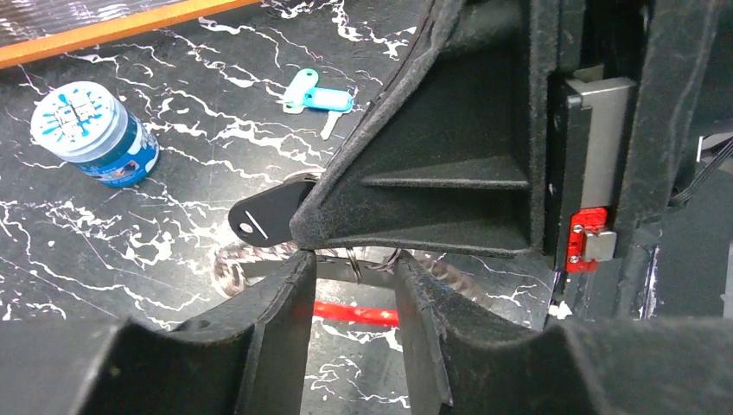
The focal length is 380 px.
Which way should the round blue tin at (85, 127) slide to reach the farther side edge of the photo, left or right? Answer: Right
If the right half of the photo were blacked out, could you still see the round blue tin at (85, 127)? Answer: Yes
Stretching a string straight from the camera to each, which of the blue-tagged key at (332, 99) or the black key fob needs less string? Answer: The black key fob
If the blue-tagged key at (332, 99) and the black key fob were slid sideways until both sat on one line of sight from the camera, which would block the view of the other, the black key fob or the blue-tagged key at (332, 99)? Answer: The black key fob
